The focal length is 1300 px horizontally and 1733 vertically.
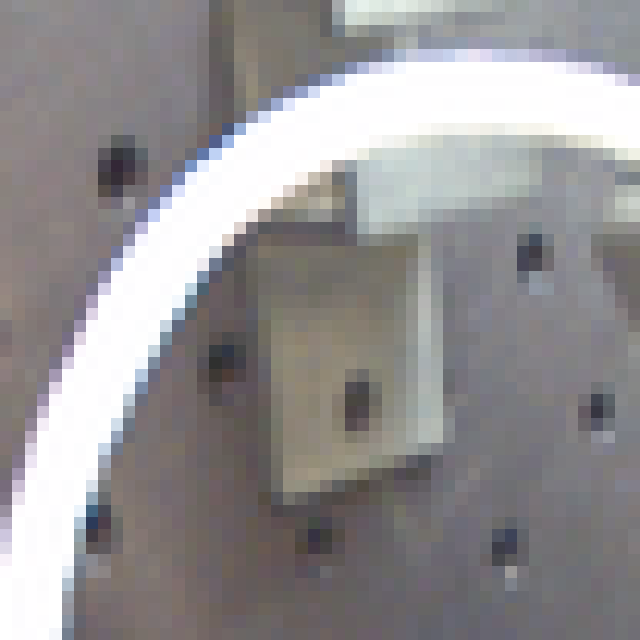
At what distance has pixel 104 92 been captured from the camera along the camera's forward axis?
0.152m

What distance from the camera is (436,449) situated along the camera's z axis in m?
0.182

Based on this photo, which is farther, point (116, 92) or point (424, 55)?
point (424, 55)

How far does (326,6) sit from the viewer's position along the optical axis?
140 millimetres

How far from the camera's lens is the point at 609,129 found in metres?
0.124

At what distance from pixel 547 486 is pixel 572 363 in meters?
0.015

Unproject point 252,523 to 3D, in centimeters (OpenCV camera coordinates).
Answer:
(-0.9, 2.0, 16.6)

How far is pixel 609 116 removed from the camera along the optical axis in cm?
12.3

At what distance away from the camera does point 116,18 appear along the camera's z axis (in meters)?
0.152

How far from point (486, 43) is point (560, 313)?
33mm

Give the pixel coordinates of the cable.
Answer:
(104, 338)

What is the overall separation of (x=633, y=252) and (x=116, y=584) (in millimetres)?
70

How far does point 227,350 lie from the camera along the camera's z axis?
168 millimetres

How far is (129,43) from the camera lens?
0.504 ft

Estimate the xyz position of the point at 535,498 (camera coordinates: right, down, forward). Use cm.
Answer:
(3.2, 2.0, 19.3)

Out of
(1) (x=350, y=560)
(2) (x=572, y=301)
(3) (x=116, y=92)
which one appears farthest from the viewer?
(2) (x=572, y=301)

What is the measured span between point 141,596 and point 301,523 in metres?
0.024

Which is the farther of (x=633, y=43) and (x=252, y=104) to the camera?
(x=633, y=43)
